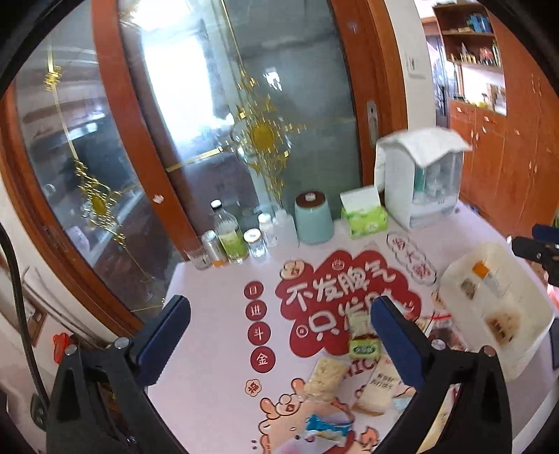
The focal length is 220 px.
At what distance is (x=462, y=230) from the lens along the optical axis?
0.525 metres

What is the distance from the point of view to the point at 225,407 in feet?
1.077

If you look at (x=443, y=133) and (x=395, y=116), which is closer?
(x=443, y=133)

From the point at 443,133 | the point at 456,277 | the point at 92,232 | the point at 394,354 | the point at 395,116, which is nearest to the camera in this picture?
the point at 394,354

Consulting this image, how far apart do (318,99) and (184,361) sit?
78.9 cm

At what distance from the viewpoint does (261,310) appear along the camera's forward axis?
513mm

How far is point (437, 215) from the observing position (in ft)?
1.882

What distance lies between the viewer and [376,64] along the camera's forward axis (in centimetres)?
43.8

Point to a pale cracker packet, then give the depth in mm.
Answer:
(325, 375), 330 mm

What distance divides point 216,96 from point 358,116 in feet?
1.385

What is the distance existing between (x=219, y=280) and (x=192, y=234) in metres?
0.185

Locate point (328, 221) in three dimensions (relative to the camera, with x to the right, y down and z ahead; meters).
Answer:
(0.150, -0.046, 0.629)

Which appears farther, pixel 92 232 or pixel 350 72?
pixel 92 232

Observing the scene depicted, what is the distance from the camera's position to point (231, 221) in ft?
2.039

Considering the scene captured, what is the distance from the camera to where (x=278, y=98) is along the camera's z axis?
1.668 feet

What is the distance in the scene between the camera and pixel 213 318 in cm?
52.0

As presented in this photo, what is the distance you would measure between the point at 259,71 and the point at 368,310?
668 millimetres

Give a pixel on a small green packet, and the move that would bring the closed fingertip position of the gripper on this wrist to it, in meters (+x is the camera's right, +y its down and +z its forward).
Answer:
(363, 348), offset (0.169, 0.185, 0.229)

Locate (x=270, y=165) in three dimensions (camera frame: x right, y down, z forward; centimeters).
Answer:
(-2.2, -21.2, 61.4)
